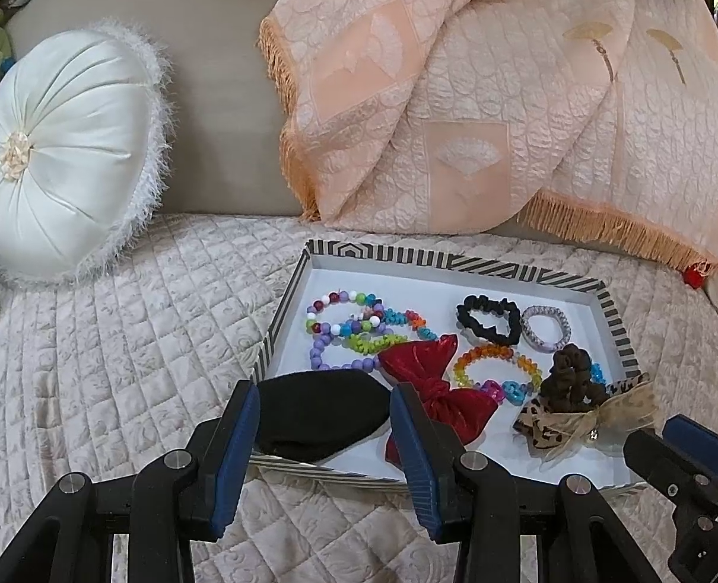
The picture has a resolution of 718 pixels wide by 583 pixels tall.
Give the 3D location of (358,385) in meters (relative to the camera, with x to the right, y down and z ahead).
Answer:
(0.000, 0.066, 0.251)

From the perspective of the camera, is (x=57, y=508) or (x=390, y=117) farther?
(x=390, y=117)

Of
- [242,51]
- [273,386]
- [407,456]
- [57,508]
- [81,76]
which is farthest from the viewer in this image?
[242,51]

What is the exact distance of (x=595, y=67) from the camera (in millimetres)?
301

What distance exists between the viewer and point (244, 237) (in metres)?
0.451

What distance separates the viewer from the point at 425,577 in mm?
179

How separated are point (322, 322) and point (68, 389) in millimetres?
263

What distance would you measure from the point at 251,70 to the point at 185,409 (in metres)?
0.402

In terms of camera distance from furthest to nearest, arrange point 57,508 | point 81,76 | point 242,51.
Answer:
point 242,51 > point 81,76 > point 57,508

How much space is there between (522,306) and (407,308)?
12.4 centimetres

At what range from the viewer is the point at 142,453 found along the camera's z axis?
230mm

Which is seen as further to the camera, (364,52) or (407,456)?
(364,52)

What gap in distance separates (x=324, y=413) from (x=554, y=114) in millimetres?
382

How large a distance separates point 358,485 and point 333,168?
13.43 inches

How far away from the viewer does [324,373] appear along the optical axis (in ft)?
0.809

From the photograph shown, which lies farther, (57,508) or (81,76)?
(81,76)

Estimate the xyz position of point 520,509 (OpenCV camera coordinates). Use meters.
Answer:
(0.038, 0.049, 0.067)

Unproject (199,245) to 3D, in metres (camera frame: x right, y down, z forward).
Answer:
(-0.201, -0.060, 0.431)

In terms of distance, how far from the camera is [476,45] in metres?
0.340

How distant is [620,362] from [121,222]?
55.3 cm

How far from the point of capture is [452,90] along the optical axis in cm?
35.9

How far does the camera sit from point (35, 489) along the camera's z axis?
0.180m

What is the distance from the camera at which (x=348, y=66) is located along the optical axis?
1.112 feet
